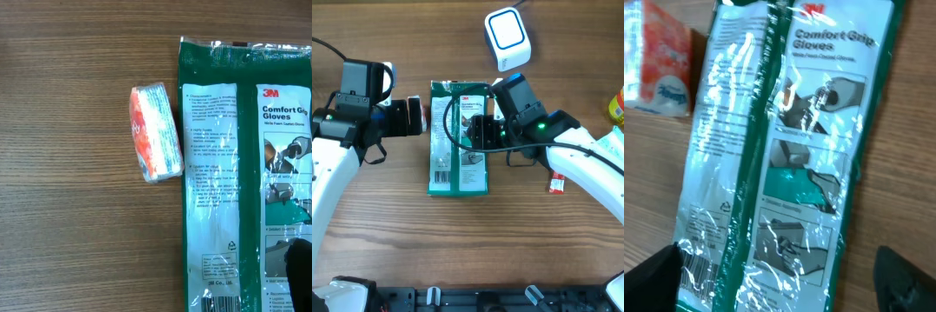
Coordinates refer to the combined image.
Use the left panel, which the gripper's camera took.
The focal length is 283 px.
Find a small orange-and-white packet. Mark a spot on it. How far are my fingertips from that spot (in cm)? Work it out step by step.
Where the fingertips would meet: at (141, 256), depth ≈ 9.5 cm
Small orange-and-white packet: at (154, 133), depth ≈ 21.1 cm
Ahead = object depth − fingertip depth = 21.1 − 9.5 = 11.6 cm
Right of the fingertips ≈ 0.9 cm
Down from the fingertips ≈ -5.1 cm
Straight-line distance = √(ahead² + right² + down²) = √(11.6² + 0.9² + (-5.1)²) = 12.7 cm
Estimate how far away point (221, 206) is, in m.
0.249
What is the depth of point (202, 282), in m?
0.244
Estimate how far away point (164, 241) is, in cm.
25.7
